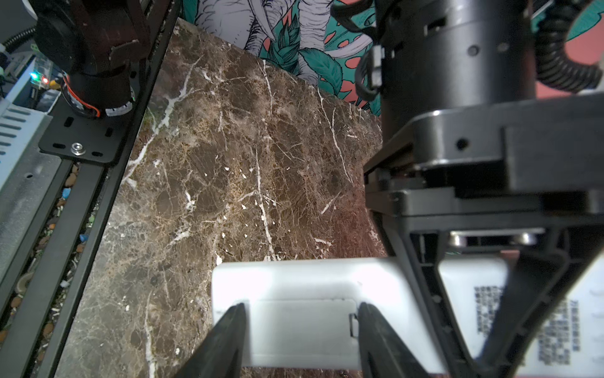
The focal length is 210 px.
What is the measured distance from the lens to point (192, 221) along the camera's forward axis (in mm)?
304

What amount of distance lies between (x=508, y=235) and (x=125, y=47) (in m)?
0.346

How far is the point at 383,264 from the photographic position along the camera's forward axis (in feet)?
0.330

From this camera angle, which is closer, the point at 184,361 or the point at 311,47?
the point at 184,361

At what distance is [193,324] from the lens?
25.9 centimetres

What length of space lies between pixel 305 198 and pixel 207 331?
0.254 meters

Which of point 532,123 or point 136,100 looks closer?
point 532,123

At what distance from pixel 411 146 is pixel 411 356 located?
59 mm

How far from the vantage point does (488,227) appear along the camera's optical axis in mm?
70

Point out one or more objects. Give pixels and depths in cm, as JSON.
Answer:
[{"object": "remote control", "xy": [294, 277], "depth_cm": 10.2}, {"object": "battery cover", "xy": [302, 329], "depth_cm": 9.8}]

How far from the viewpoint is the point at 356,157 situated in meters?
0.565

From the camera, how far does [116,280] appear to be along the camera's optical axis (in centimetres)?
24.0

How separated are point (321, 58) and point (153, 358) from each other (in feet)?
2.251

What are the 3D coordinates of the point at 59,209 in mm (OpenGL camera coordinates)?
(-276, -15, -243)

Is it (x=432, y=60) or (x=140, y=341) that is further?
(x=140, y=341)

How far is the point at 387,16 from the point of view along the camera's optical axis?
0.096 meters

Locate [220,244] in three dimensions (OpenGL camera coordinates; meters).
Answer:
(-0.116, -0.067, -0.310)

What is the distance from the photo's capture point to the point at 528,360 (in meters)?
0.089
